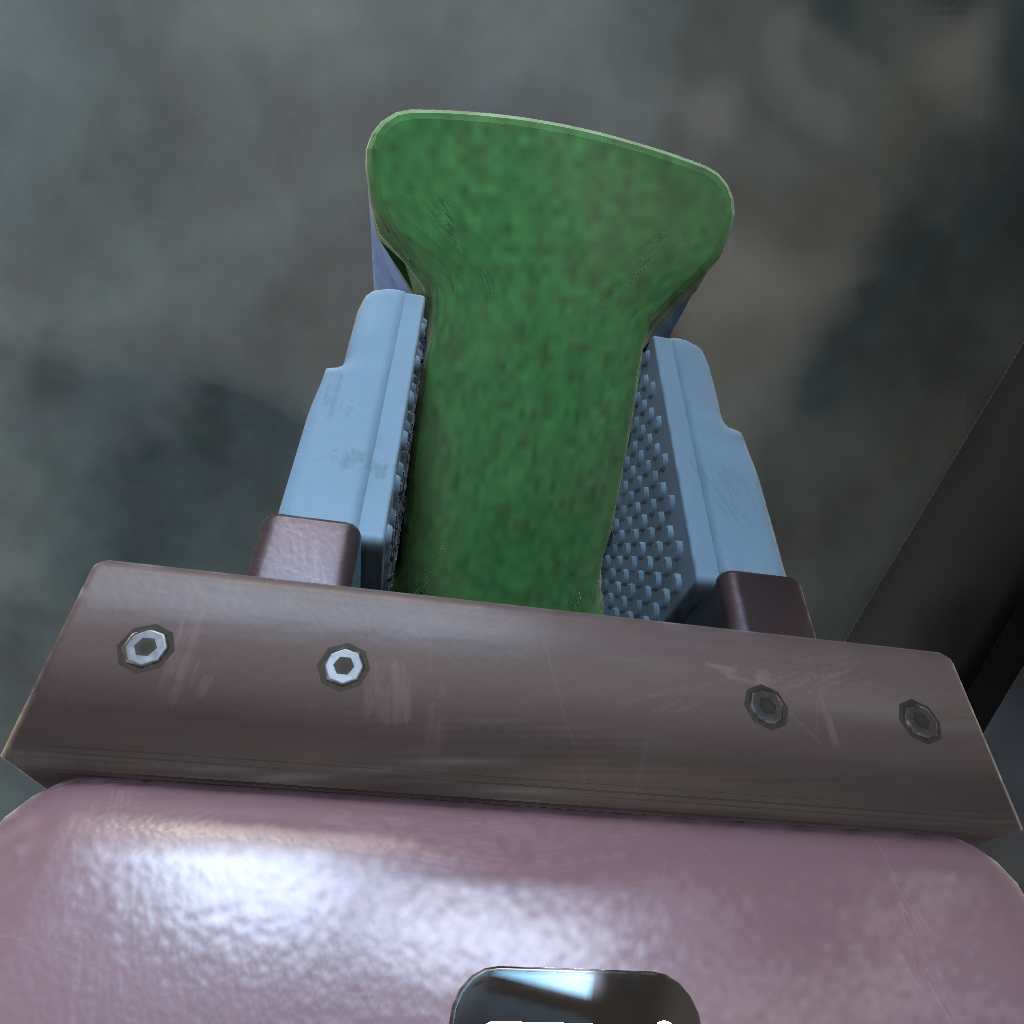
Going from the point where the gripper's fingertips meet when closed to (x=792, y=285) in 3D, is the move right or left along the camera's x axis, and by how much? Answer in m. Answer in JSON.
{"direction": "right", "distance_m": 0.062}

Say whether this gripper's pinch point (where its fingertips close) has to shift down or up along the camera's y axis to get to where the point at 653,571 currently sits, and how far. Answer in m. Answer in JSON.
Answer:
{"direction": "down", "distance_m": 0.033}

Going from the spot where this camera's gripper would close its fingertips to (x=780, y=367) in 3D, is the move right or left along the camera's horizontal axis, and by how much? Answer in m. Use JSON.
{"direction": "right", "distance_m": 0.061}

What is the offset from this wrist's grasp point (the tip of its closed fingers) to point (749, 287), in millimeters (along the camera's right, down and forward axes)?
(52, -27, 18)

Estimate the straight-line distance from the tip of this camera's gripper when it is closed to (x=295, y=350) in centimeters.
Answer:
5.0

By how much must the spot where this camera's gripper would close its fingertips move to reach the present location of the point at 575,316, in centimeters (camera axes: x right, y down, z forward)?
(0.9, -1.0, -1.6)

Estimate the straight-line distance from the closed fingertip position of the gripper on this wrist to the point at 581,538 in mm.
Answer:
31

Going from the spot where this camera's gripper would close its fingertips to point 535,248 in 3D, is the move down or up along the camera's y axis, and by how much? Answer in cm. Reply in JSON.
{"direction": "up", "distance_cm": 2.1}

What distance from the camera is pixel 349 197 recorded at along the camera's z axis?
0.13 metres

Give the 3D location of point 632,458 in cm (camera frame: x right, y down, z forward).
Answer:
(2.2, -1.0, 11.9)

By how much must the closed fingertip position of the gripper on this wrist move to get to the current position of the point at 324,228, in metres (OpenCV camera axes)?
(-0.040, -0.035, 0.006)

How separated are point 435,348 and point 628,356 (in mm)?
34

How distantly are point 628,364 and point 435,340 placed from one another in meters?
0.03

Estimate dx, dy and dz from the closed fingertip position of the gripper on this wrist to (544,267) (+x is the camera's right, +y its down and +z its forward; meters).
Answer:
(0.004, -0.018, -0.018)

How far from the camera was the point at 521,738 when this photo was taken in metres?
0.06

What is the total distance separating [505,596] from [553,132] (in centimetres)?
8.0

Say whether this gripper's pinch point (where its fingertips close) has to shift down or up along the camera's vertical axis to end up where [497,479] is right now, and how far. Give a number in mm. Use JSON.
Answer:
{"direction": "down", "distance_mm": 18}

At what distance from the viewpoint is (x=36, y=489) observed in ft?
0.46

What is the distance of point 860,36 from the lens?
0.452 feet

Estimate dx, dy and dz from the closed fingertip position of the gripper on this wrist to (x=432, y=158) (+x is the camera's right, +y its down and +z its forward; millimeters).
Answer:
(-15, -34, -24)
